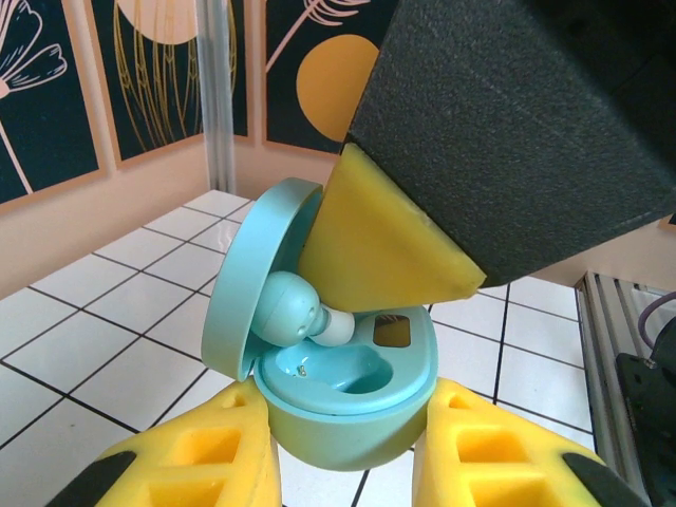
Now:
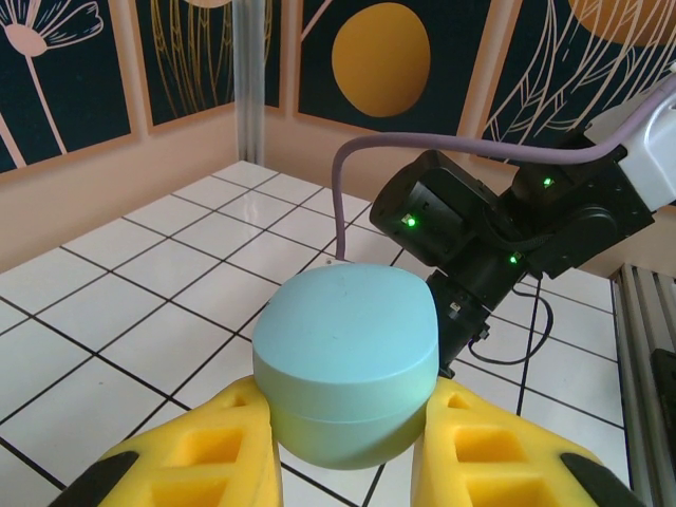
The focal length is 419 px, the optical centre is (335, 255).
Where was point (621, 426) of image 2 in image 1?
[589, 431]
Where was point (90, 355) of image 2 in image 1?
[61, 397]
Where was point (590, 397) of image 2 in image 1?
[560, 405]
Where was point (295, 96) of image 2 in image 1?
[263, 125]
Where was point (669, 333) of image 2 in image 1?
[631, 337]
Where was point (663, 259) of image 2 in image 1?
[623, 265]
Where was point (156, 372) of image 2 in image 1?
[132, 408]
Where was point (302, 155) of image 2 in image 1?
[273, 182]
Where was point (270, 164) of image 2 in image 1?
[242, 192]
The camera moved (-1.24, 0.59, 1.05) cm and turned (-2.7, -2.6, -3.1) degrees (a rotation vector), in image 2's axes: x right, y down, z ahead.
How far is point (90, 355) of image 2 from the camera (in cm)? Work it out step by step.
Match in image 1: (61, 397)
Lens distortion: small
With the camera's turn undone = (61, 397) rotated by (2.7, 2.6, 3.1) degrees = (84, 358)
Disparity in x = 84 - 90 = -6 px, too small to triangulate
Depth: about 42.0 cm
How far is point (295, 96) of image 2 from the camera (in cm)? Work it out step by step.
Match in image 1: (263, 125)
Lens distortion: small
With the camera's turn undone = (263, 125) rotated by (2.7, 2.6, 3.1) degrees = (289, 101)
Disparity in x = 289 - 295 = -6 px, too small to triangulate
Depth: about 80.3 cm
